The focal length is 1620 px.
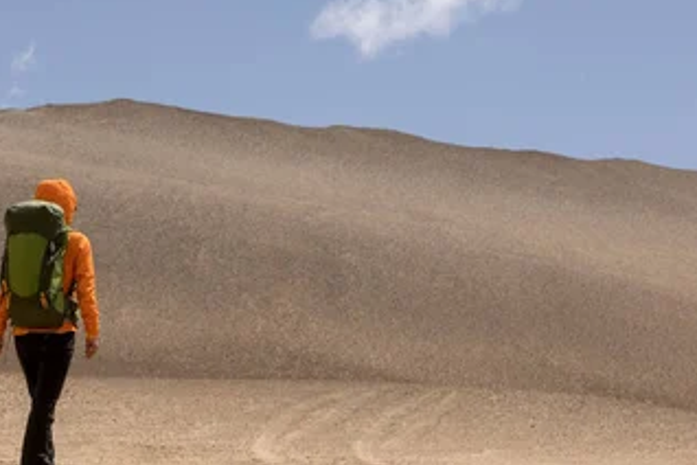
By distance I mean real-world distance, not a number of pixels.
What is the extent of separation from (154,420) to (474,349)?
824 cm

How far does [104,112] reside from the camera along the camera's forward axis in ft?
149

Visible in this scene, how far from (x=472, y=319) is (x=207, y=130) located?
1827 centimetres

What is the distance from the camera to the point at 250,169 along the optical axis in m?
39.2

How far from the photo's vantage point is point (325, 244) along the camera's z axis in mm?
30164

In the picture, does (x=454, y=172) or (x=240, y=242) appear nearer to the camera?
(x=240, y=242)

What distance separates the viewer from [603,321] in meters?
28.0

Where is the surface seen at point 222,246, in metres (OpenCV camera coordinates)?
(-2.28, 0.26, 29.25)

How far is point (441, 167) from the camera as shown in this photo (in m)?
43.4

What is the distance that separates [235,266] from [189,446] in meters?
12.3

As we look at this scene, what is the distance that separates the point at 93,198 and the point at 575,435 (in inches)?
523

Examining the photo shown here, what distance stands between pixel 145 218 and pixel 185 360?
20.2ft

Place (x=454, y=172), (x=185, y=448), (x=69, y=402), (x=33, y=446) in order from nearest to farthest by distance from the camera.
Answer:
1. (x=33, y=446)
2. (x=185, y=448)
3. (x=69, y=402)
4. (x=454, y=172)

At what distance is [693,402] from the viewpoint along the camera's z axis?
24.9m

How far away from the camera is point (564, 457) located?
18.8m

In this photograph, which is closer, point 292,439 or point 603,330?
point 292,439

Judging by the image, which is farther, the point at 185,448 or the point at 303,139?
the point at 303,139

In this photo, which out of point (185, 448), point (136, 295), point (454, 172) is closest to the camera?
point (185, 448)

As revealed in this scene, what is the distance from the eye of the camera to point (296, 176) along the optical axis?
39209 mm

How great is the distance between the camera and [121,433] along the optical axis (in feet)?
57.9

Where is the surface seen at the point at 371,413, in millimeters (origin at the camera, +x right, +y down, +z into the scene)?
(298, 2360, 21310)

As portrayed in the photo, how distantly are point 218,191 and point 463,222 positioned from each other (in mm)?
5502

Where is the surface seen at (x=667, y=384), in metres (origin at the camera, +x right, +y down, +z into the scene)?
(4.95, 2.36, 25.54)
